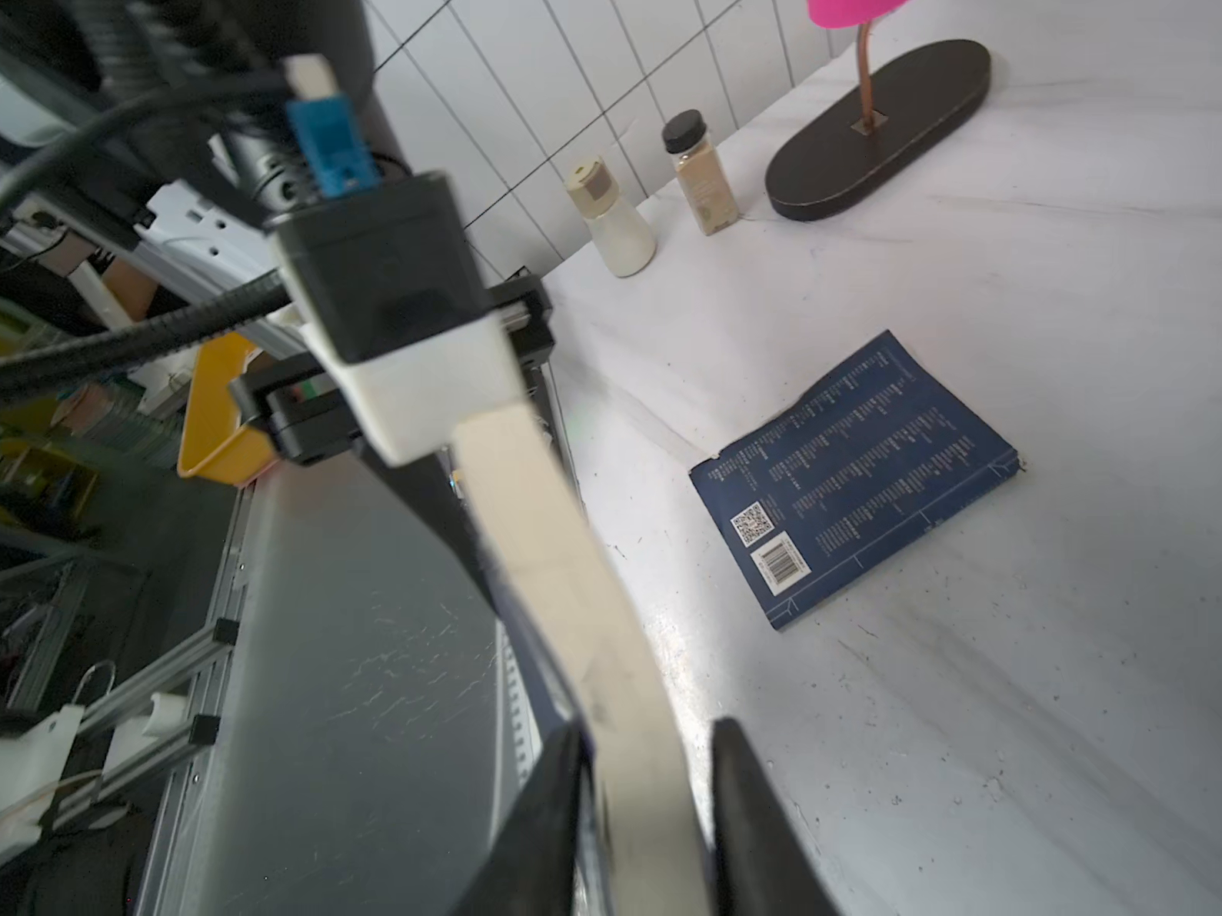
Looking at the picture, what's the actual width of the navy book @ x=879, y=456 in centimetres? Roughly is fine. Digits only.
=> 13
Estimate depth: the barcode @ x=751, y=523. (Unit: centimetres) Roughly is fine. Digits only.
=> 38
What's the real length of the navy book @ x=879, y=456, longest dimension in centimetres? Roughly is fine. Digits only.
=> 18
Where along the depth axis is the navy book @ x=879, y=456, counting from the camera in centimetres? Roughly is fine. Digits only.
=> 36
